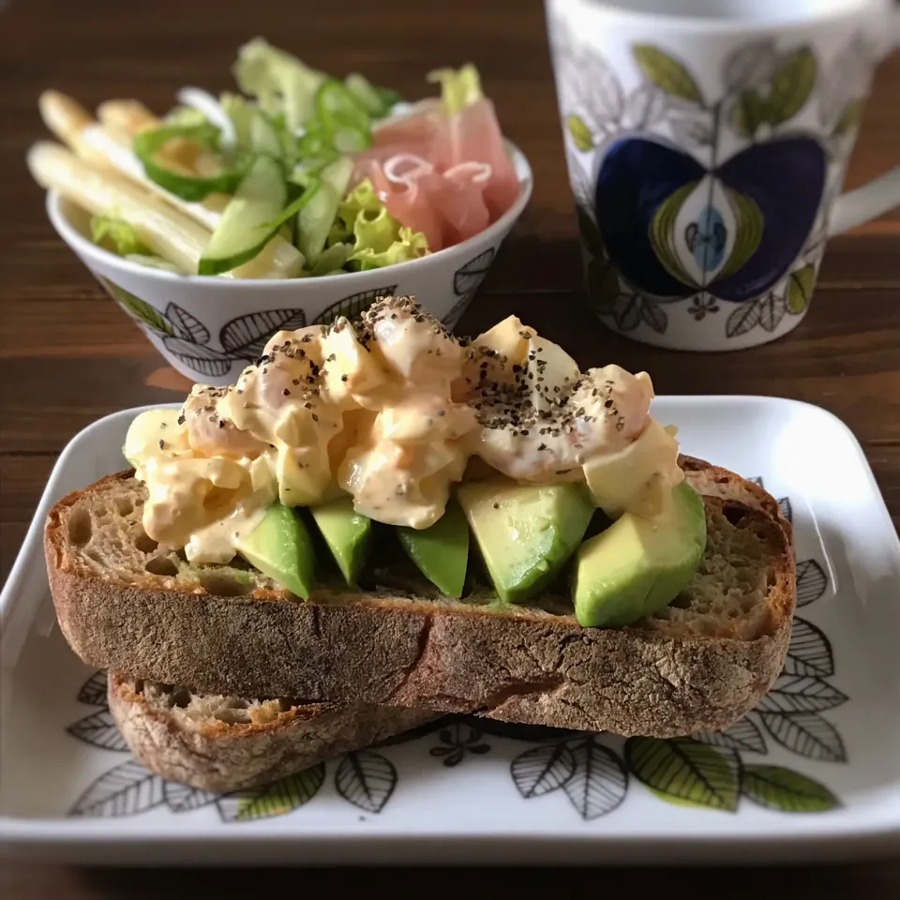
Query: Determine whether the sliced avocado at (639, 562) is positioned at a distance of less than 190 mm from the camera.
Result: no
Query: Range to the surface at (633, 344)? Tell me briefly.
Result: It's roughly 442 mm from the lens.
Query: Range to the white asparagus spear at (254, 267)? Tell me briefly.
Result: Around 405 mm.
